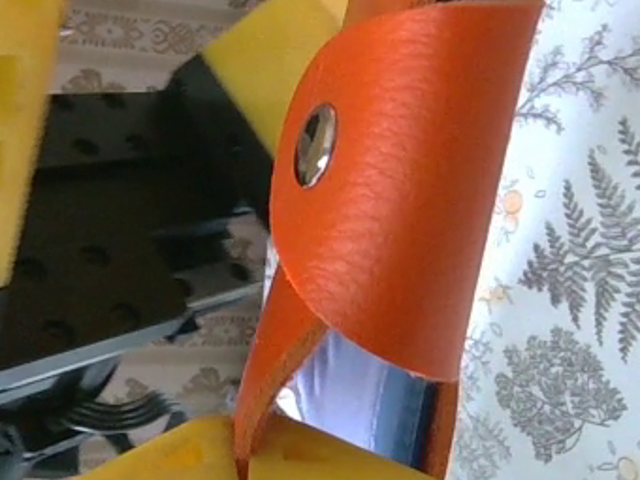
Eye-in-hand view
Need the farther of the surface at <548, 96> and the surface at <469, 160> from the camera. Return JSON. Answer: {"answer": "surface at <548, 96>"}
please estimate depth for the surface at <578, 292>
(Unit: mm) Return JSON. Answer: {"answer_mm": 319}
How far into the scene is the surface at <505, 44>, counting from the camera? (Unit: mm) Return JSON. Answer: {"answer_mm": 71}
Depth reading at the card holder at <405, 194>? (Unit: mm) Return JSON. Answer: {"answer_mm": 70}
